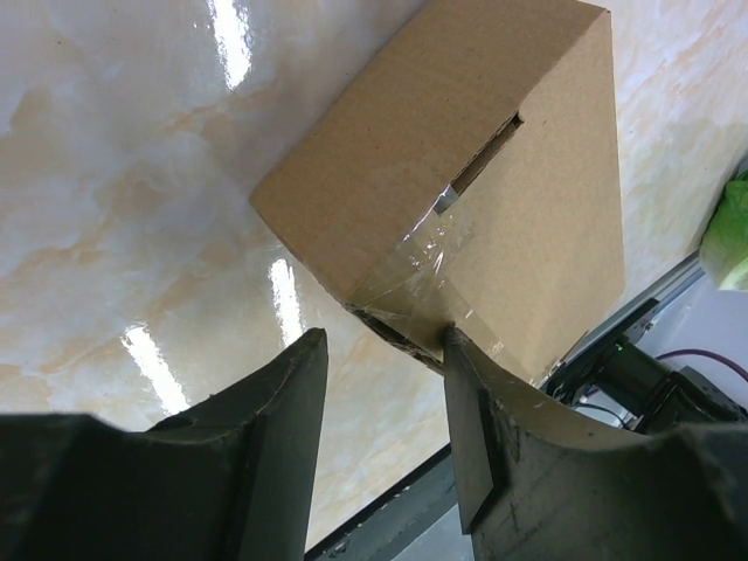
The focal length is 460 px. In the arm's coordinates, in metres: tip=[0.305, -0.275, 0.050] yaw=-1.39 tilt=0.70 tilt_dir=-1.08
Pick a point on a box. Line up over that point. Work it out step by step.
Box: pixel (450, 195)
Spot straight below the gripper: (383, 339)
Error right in the image ≈ 0.007 m
Error up in the image ≈ 0.058 m
Image right, in the arm's axes = (cos(yaw), sin(yaw)) = (cos(-1.39), sin(-1.39)) = (0.180, -0.984)
Image up, in the arm's axes = (-sin(yaw), cos(yaw)) = (0.984, 0.180)
Move = error right × image right + error up × image up = 0.007 × (0.180, -0.984) + 0.058 × (0.984, 0.180) = (0.058, 0.004) m
New position = tip + move = (0.305, -0.275) + (0.058, 0.004) = (0.363, -0.271) m
Length of the move = √(0.058² + 0.004²) = 0.058 m
Lined up before the move (within 0.02 m)? 0.058 ≥ 0.02, so no
